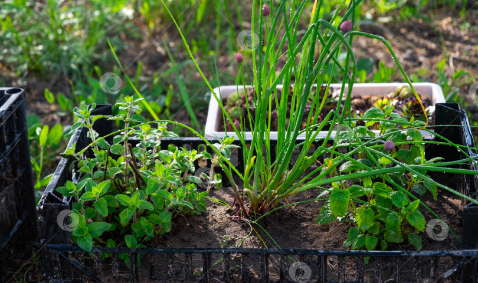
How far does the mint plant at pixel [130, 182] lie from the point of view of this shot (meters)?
1.039 m
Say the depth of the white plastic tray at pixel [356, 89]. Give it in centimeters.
144.8 cm
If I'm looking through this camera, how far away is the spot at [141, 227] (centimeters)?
98.1 cm
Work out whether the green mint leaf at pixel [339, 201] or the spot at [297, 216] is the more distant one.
the spot at [297, 216]
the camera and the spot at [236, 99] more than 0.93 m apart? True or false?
true
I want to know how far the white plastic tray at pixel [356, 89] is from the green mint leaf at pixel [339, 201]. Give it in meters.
0.550 m
